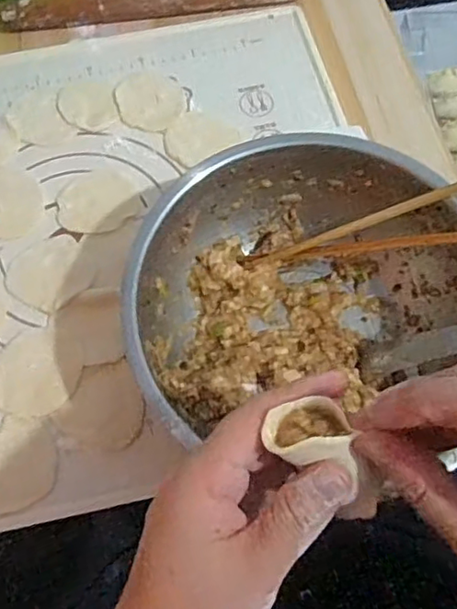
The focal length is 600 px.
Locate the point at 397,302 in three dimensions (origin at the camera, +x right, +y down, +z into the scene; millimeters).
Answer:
(121, -3, 436)

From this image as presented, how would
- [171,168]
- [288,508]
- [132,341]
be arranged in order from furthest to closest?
[171,168], [132,341], [288,508]

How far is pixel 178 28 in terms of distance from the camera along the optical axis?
1.776 ft

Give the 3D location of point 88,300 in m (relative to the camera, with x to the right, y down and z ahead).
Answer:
(-0.103, -0.004, 0.433)

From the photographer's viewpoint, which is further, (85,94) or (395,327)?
(85,94)

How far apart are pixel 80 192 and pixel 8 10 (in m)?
0.20

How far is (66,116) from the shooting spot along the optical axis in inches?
19.51

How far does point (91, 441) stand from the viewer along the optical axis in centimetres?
40.2

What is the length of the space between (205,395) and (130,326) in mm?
70

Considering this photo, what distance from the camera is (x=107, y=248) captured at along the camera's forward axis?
0.45m

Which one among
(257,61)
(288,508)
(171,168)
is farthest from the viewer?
(257,61)

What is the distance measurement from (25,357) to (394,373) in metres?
0.25

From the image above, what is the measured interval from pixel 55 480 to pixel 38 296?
130mm

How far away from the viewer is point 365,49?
533 mm

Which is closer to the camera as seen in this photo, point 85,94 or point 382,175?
point 382,175

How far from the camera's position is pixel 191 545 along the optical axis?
23.0cm

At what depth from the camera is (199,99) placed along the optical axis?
50.8cm

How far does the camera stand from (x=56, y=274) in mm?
444

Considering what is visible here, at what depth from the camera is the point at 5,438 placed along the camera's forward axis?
1.314 feet

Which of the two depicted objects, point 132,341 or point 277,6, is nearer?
point 132,341

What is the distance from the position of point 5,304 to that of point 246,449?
26.2 cm

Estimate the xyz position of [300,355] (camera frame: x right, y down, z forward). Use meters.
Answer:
(0.047, 0.033, 0.407)

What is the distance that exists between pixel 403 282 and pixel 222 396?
0.16 meters
